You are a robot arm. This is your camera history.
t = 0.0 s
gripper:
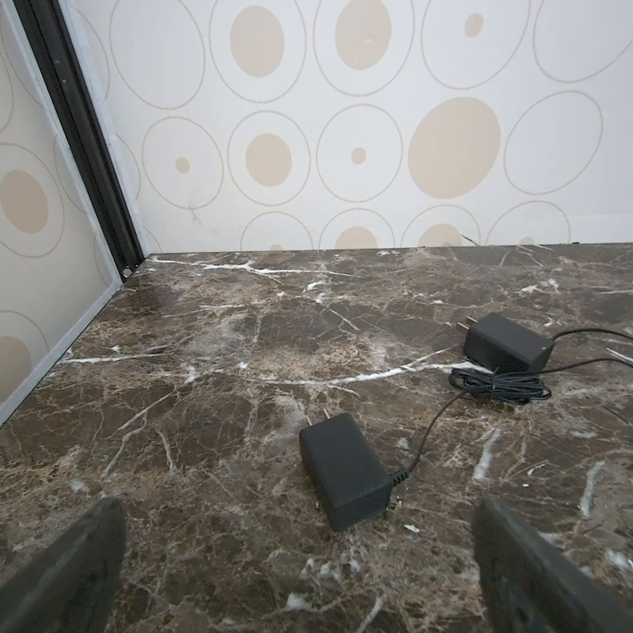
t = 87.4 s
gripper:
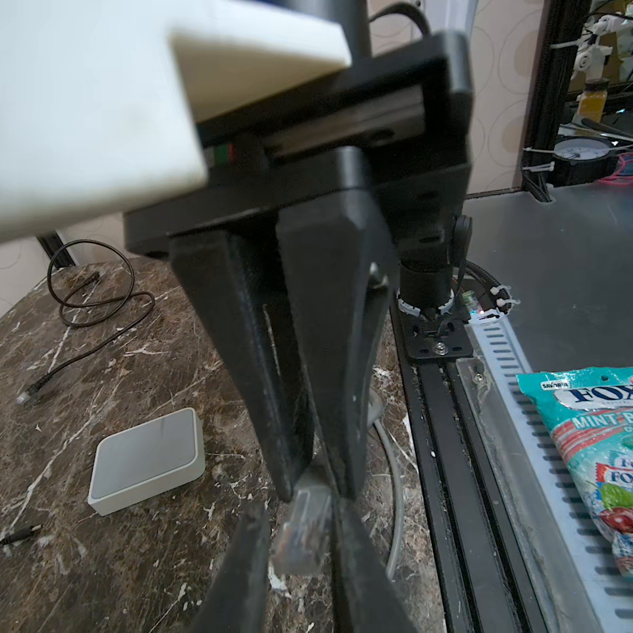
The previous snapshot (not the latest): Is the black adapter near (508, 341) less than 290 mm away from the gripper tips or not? yes
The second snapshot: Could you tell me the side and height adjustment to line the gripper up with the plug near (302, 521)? Jog 2 mm to the right and 2 mm up.
